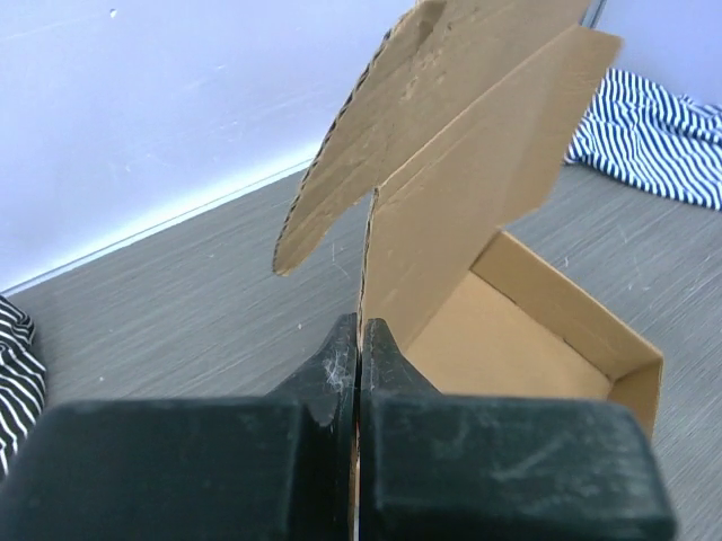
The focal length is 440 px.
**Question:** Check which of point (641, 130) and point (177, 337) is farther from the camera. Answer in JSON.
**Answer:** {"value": "point (641, 130)"}

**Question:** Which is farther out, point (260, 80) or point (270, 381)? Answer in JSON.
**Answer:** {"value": "point (260, 80)"}

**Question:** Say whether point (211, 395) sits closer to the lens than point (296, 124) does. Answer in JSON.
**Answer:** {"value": true}

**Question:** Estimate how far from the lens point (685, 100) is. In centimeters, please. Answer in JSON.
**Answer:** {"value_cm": 67.6}

